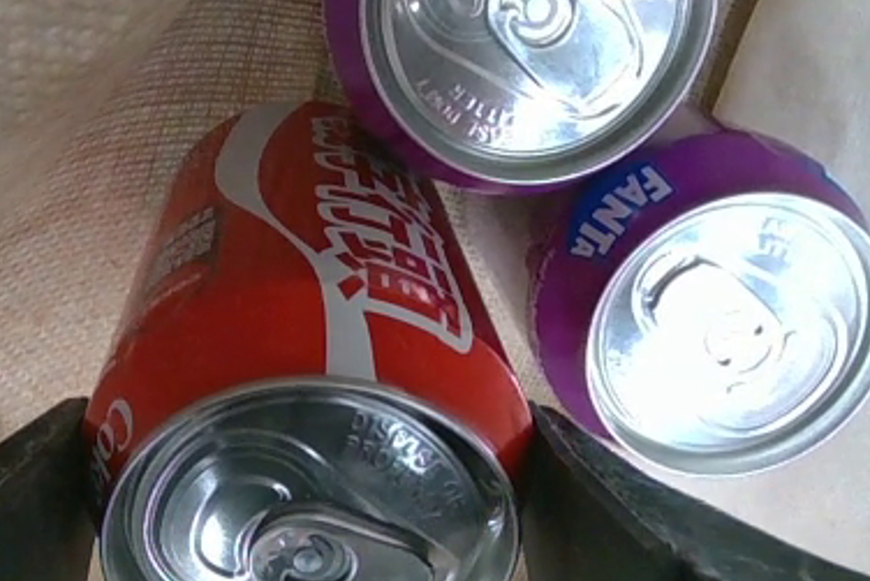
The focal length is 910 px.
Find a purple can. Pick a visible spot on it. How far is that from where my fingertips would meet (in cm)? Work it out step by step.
Where the fingertips would meet: pixel (307, 423), depth: about 14.9 cm
Purple can: pixel (716, 313), depth: about 15.7 cm
Ahead = object depth - fingertip depth = 15.7 - 14.9 = 0.8 cm
Right of the fingertips: about 7.1 cm
Down from the fingertips: about -1.8 cm
Total distance = sqrt(ahead^2 + right^2 + down^2) = sqrt(0.8^2 + 7.1^2 + (-1.8)^2) = 7.4 cm
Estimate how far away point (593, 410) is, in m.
0.167
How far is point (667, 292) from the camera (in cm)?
15.6
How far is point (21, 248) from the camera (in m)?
0.215
